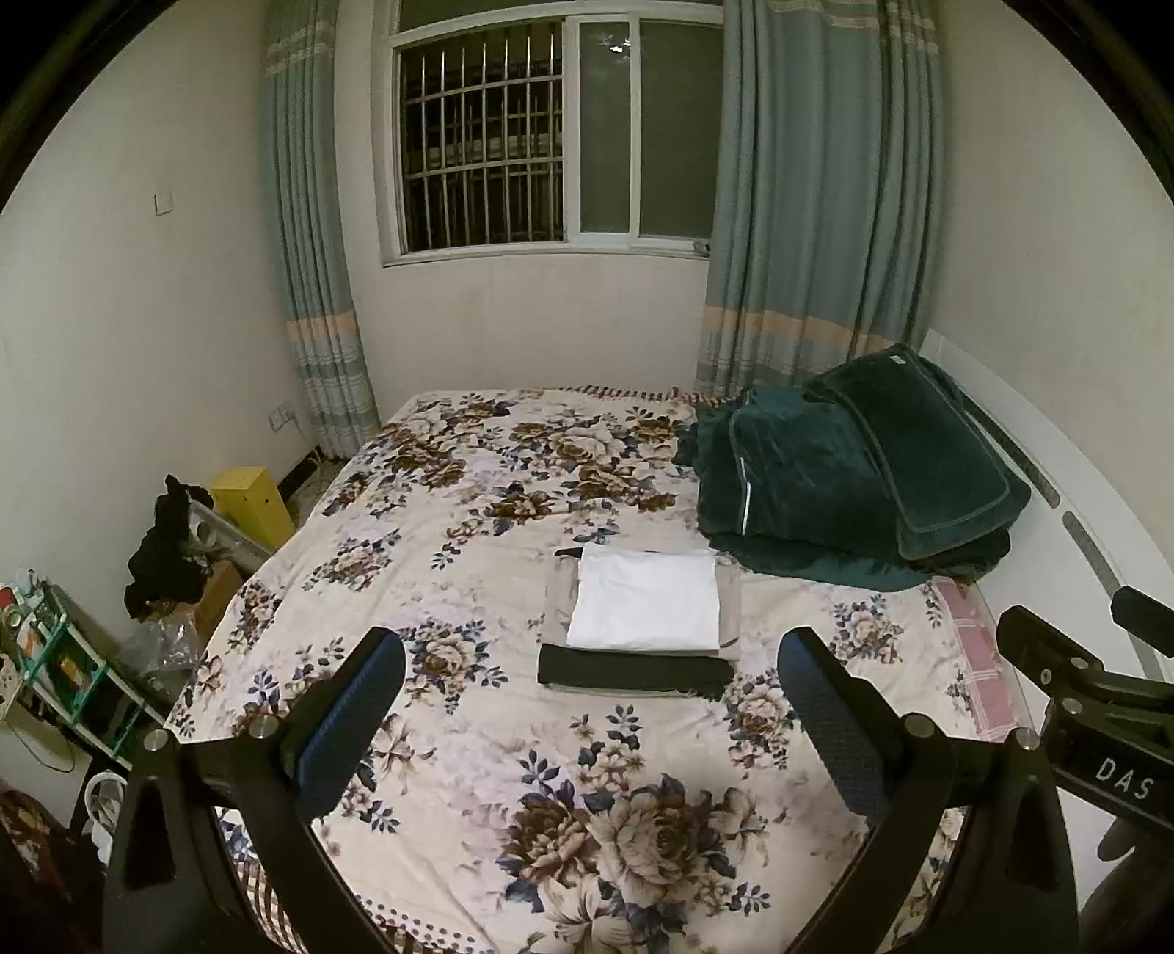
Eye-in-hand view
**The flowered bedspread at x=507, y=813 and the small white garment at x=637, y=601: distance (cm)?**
39.1 centimeters

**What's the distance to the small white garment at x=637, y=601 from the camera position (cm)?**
66.5 centimeters

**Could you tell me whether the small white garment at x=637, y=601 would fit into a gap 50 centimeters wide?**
Yes

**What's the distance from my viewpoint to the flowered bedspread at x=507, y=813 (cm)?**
54.3 centimeters

